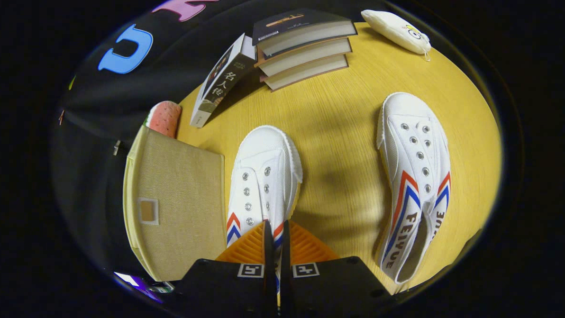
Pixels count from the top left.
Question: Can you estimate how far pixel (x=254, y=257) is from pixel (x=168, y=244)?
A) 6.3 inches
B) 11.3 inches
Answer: A

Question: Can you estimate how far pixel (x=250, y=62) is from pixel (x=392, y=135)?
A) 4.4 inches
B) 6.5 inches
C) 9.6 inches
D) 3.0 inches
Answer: C

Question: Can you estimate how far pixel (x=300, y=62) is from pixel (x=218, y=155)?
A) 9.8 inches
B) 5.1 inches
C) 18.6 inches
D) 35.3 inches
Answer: A

